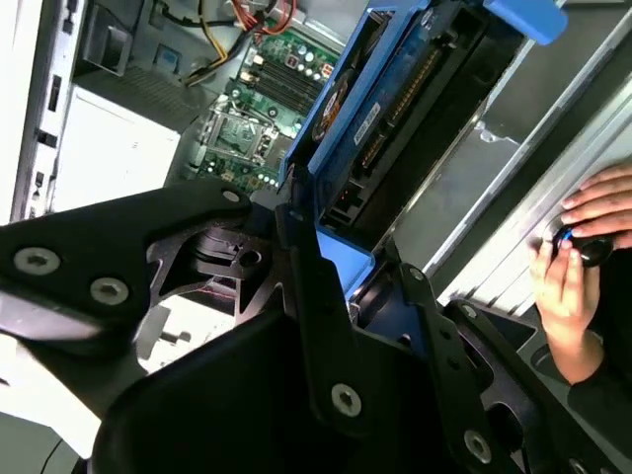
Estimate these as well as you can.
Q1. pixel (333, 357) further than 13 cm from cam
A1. no

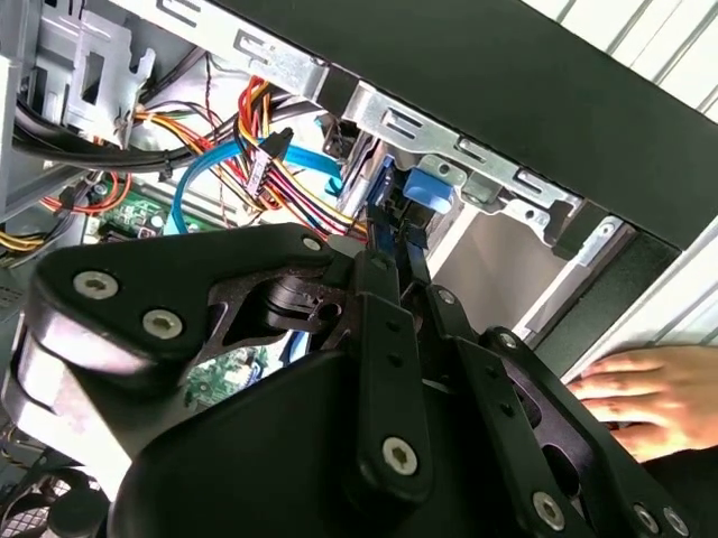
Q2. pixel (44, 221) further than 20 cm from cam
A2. yes

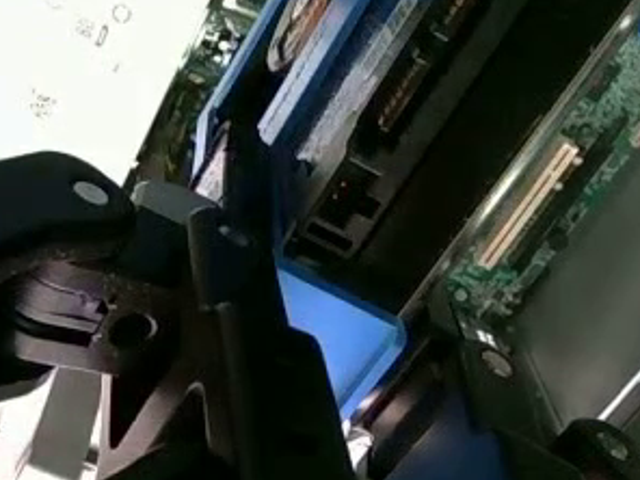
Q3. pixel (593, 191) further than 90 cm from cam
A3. no

